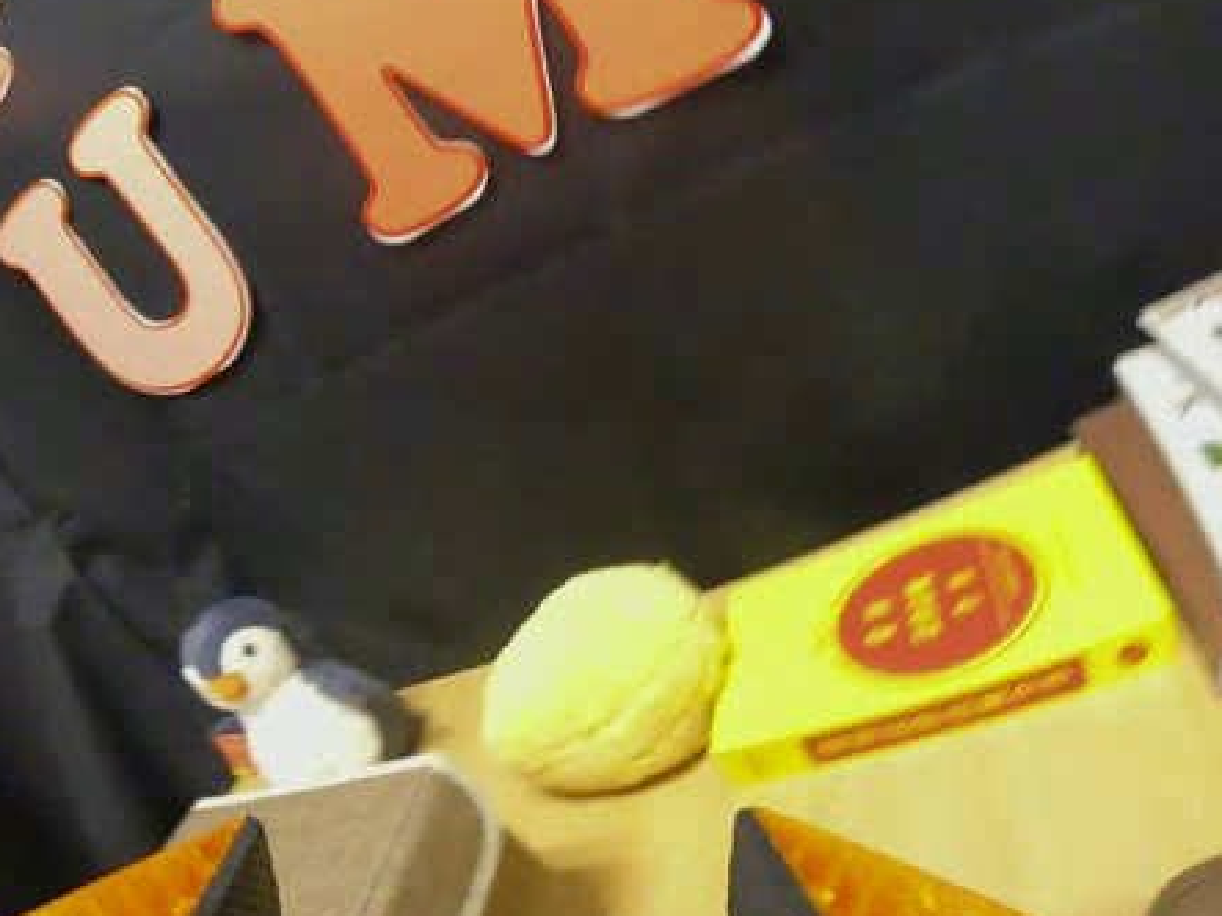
Width across the yellow bun-shaped ball, please. 5.3 inches
Please give distance of the small penguin toy at x=324, y=715 from the yellow carton at x=986, y=605. 18.9 inches
Which one is closer up, the yellow carton or the small penguin toy? the yellow carton
